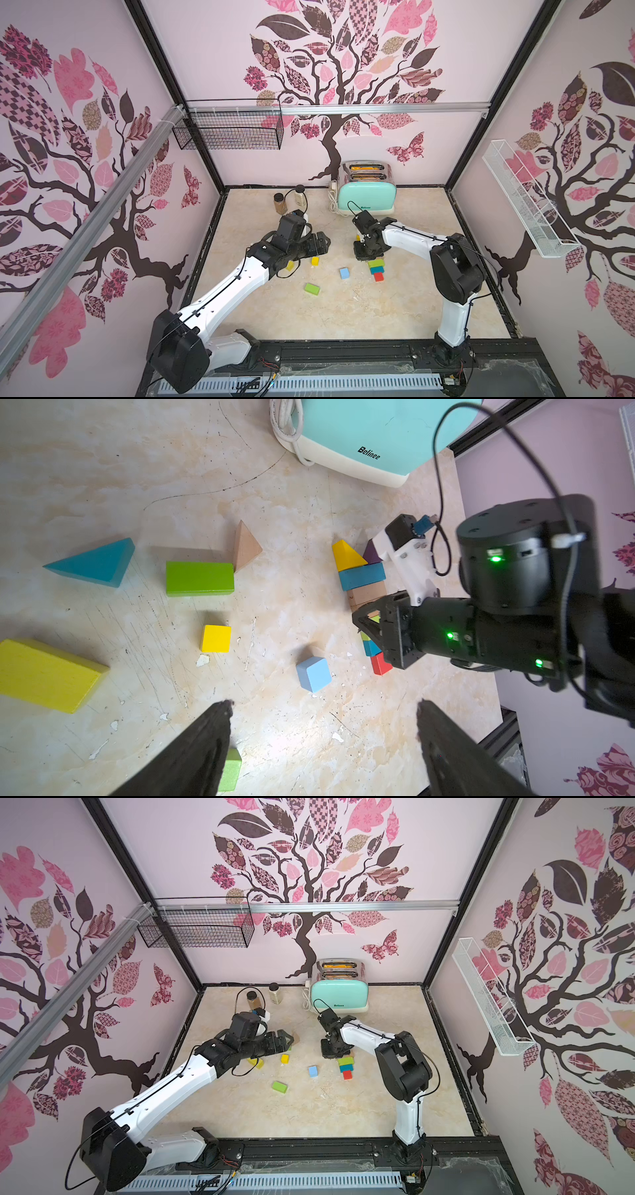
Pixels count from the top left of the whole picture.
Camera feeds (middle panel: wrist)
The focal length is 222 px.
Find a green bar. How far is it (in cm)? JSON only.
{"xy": [200, 577], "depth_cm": 21.9}
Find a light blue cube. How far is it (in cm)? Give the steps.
Location: (313, 673)
Opposite edges: (299, 678), (329, 670)
Span in the image = sqrt((329 - 299)^2 + (678 - 670)^2) = 31 px
Physical span: about 4.0 cm
Distance = focal length * physical span / span in the image = 222 * 4.0 / 31 = 28.6 cm
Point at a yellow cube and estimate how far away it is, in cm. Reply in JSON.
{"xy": [215, 638], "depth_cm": 22.2}
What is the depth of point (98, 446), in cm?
21.5
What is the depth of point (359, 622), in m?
0.30
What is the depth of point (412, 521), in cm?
24.7
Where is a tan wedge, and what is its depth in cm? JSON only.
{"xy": [245, 547], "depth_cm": 24.8}
